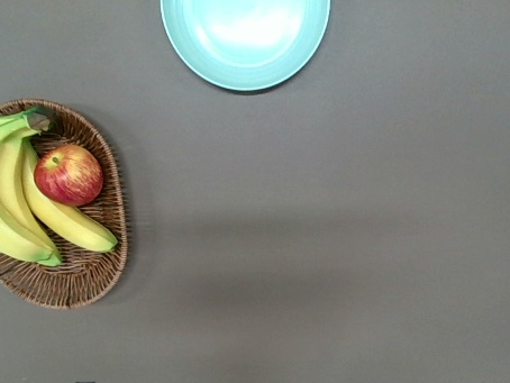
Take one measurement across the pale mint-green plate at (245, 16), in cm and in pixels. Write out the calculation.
Physical size ≈ 19.3 cm
Opposite edges: (163, 22), (327, 22)
Size in pixels = 327 - 163 = 164 px
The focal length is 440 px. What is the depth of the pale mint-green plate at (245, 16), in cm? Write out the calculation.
Depth = focal length * physical size / size in pixels = 440 * 19.3 / 164 = 51.8 cm
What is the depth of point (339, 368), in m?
0.645
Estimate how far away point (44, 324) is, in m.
0.644
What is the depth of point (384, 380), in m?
0.648
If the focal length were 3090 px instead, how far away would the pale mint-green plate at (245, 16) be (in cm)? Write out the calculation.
Depth = focal length * physical size / size in pixels = 3090 * 19.3 / 164 = 363.6 cm
